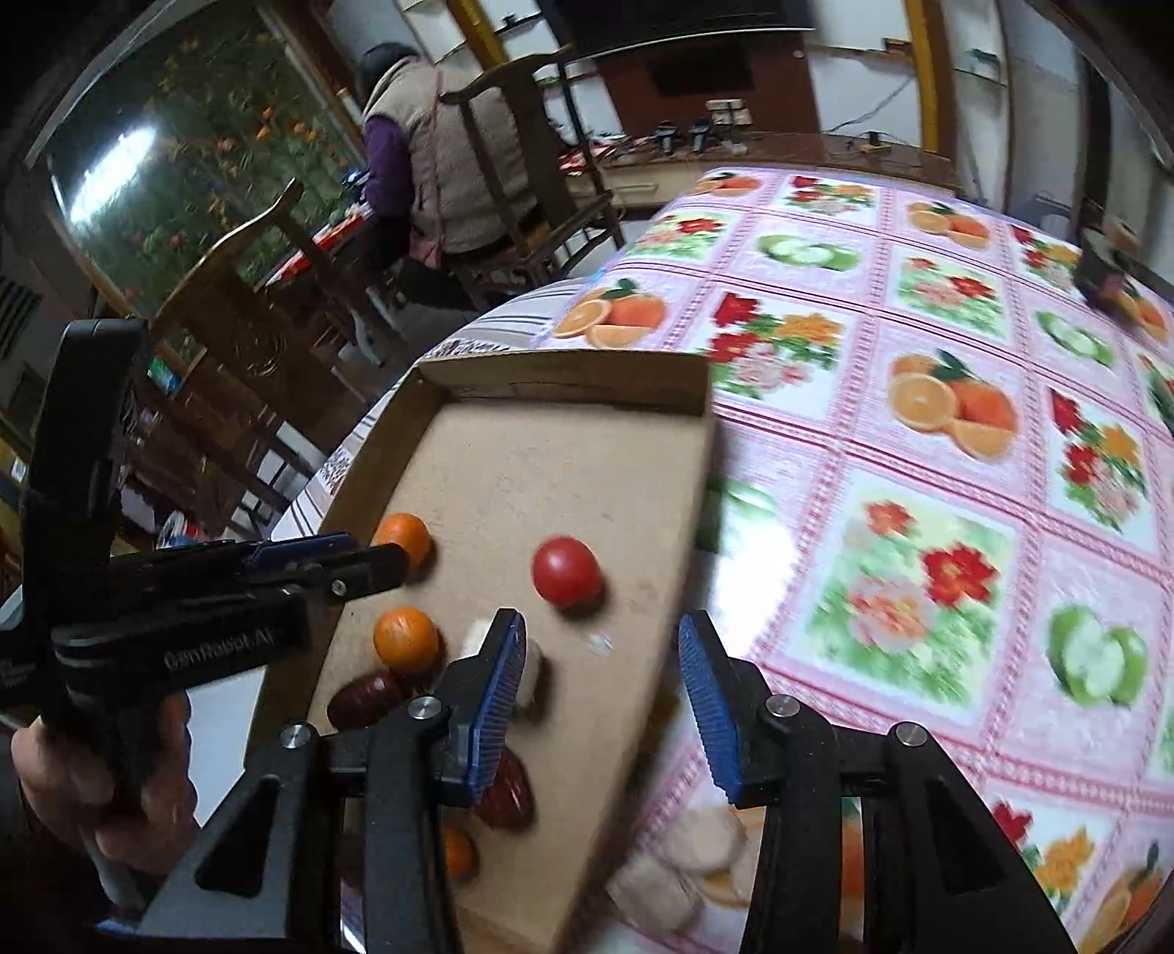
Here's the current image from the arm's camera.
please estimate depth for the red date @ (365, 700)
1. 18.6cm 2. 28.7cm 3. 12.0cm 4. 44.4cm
1. 18.6cm

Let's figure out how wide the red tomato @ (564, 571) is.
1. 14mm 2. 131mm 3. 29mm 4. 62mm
3. 29mm

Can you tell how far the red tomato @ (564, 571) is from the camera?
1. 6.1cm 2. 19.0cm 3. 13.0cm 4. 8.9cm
2. 19.0cm

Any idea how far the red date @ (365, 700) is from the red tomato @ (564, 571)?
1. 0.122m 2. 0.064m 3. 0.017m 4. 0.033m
1. 0.122m

